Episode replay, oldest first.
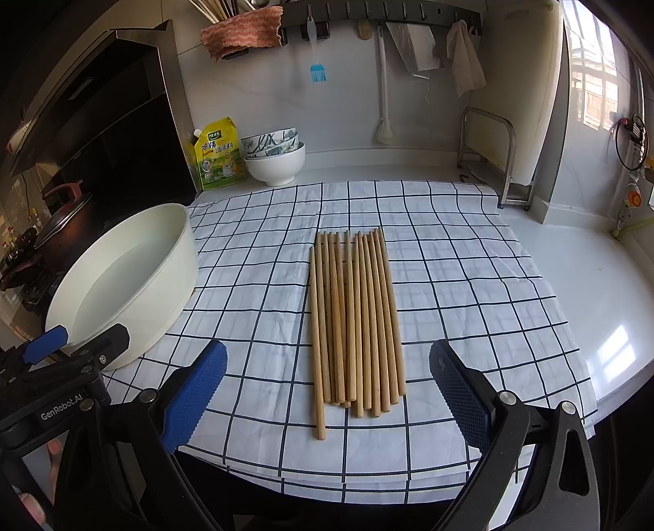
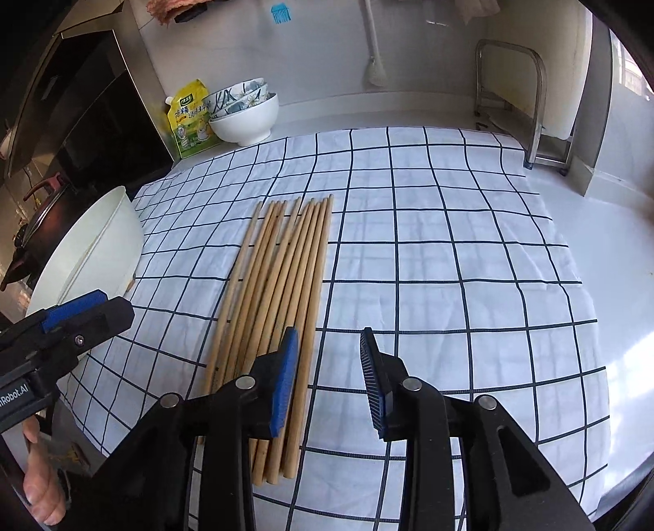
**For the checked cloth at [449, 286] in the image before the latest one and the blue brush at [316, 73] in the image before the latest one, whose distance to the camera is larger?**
blue brush

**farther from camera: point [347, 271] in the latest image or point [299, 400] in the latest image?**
point [347, 271] in the latest image

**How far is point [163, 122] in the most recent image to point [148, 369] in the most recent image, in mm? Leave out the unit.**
549

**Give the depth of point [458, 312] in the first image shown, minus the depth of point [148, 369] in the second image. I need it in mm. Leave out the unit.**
68

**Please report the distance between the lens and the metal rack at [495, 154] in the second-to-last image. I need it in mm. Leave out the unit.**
361

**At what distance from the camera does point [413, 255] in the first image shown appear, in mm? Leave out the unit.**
306

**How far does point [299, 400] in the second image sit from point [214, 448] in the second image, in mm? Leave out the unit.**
92

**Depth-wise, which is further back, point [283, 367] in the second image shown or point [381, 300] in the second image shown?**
point [381, 300] in the second image shown

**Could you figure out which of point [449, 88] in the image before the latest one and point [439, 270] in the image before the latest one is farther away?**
point [449, 88] in the image before the latest one

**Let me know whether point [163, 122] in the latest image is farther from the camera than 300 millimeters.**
Yes.

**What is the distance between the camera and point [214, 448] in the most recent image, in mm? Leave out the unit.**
48

